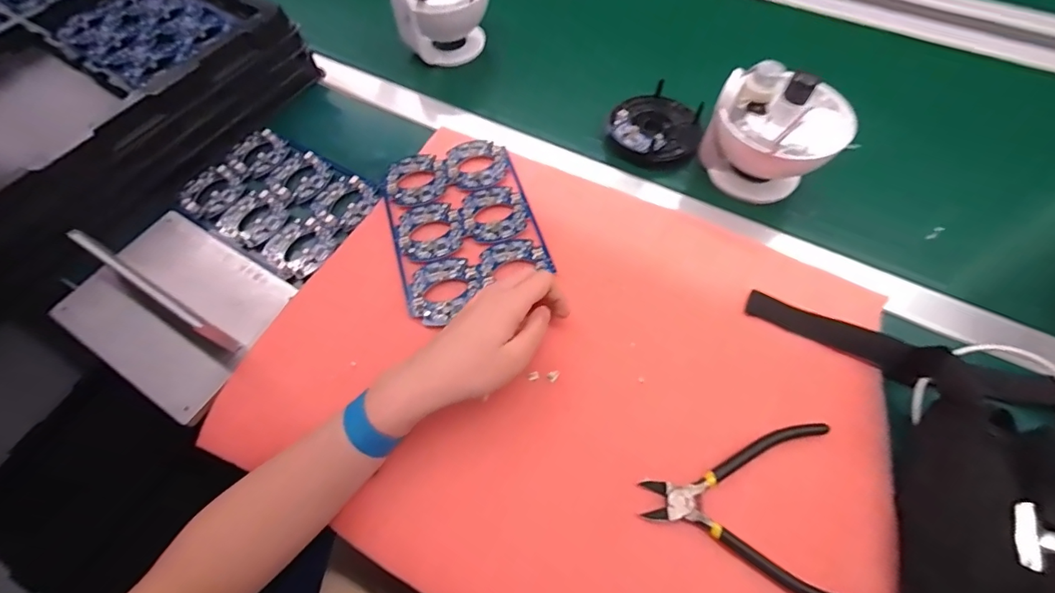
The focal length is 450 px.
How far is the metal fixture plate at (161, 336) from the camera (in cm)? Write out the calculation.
Edges: (59, 301), (202, 415)
Real size ≈ 16.5 cm
Size in the image = √((202 - 59)² + (415 - 301)²) = 183 px
Distance from the camera = focal length × real size / size in the image = 450 × 16.5 / 183 = 40.6 cm
